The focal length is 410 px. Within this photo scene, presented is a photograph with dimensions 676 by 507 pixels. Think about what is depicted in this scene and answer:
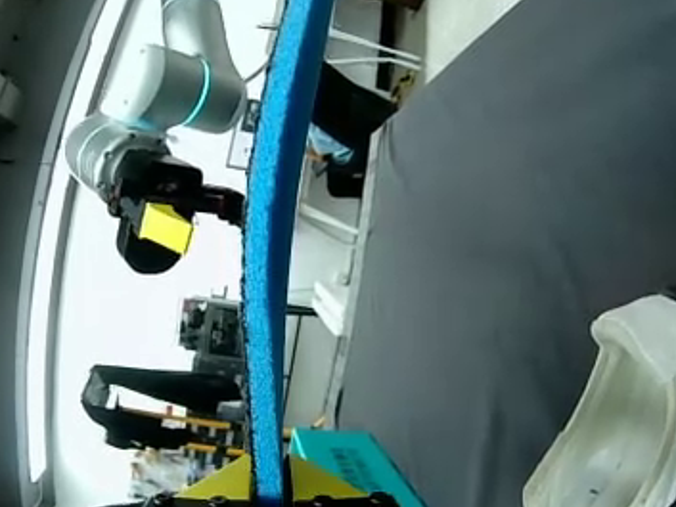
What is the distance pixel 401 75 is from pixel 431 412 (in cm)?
321.1

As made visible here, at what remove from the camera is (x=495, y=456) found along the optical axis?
1.153 ft

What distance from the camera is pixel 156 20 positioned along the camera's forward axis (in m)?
2.941

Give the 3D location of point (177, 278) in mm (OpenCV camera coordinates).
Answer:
(-1219, 176, 2908)

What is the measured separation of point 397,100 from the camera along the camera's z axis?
3195mm

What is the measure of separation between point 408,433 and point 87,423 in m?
3.305

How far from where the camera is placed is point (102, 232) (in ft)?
9.211

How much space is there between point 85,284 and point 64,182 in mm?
842

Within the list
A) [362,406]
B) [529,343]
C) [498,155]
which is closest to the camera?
[529,343]

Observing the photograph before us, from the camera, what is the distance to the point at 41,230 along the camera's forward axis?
2364 millimetres

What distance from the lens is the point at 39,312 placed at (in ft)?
7.841

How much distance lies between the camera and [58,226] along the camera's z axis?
2.560m

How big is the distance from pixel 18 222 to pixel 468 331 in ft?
10.372

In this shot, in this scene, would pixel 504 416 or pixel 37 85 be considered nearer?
pixel 504 416

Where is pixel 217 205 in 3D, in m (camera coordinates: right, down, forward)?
(-0.113, -0.047, 0.370)

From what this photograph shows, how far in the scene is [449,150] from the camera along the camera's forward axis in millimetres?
594

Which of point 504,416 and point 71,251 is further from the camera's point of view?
point 71,251

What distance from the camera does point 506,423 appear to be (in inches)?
13.91

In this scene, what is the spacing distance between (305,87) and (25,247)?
10.517 feet

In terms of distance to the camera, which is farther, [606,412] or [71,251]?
[71,251]

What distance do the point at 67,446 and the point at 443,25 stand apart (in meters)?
4.499

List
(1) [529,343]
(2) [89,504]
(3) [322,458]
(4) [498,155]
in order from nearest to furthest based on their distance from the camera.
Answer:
(1) [529,343], (4) [498,155], (3) [322,458], (2) [89,504]

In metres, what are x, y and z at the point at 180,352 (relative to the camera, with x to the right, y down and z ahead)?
(-1.205, 0.762, 2.889)
